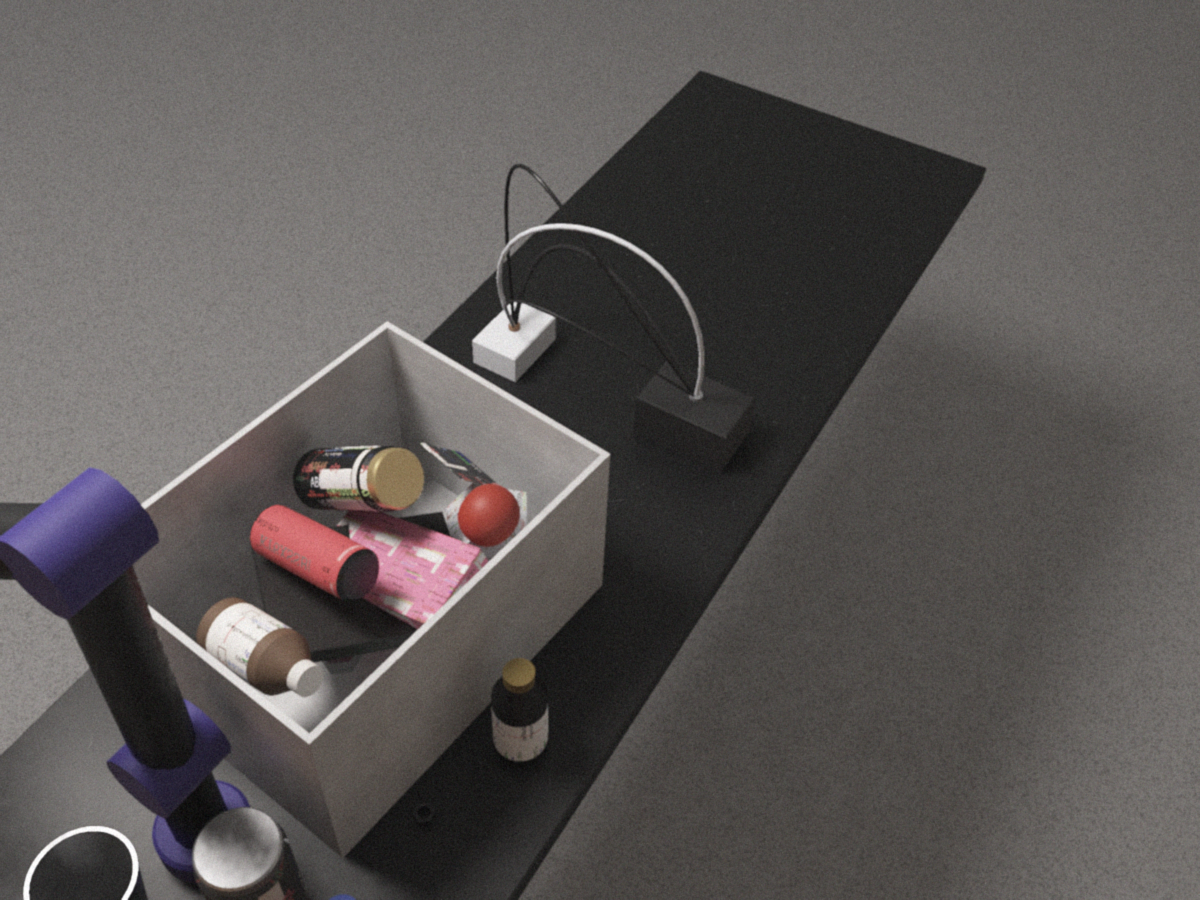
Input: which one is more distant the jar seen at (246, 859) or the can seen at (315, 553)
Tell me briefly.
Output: That's the can.
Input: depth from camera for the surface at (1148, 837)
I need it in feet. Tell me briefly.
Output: 7 feet, roughly.
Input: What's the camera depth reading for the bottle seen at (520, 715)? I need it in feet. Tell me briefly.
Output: Looks like 4 feet.
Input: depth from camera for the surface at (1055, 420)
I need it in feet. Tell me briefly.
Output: Approximately 9 feet.
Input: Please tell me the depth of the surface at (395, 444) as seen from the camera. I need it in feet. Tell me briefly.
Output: I'd estimate 5 feet.
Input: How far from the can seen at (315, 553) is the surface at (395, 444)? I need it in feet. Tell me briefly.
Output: Around 1 foot, point to point.
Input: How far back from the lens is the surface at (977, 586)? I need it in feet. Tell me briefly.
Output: That's 8 feet.
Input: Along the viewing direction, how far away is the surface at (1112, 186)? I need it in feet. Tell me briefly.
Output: Approximately 11 feet.
